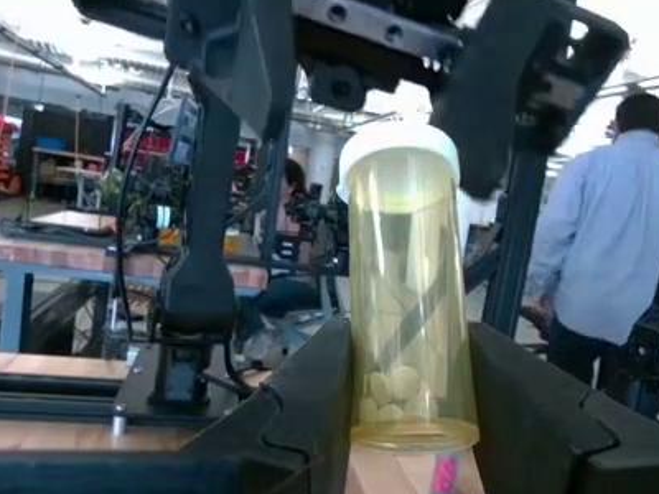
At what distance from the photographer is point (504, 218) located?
0.61 m

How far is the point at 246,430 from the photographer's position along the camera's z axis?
0.206 feet

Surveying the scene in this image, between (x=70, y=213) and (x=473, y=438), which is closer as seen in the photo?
(x=473, y=438)

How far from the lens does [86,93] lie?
4738 millimetres

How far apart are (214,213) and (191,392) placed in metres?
0.19

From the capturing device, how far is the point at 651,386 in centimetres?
68.8

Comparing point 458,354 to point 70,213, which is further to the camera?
point 70,213

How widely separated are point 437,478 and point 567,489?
48.2cm

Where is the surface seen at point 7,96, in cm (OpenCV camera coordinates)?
(-267.8, -125.7, 463.8)

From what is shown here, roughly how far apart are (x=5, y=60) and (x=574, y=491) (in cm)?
552.8

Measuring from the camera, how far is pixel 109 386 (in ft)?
2.00

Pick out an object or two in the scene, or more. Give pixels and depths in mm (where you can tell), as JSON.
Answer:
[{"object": "light blue shirt", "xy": [612, 236]}, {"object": "yellow bottle", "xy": [407, 290], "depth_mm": 97}]

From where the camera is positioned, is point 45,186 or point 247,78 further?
point 45,186

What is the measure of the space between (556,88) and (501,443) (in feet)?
0.53

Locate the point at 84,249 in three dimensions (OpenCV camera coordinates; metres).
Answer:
(-0.676, 0.008, 1.528)

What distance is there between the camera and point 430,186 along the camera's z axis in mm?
108

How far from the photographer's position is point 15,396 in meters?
0.56

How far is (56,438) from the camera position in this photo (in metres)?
0.52
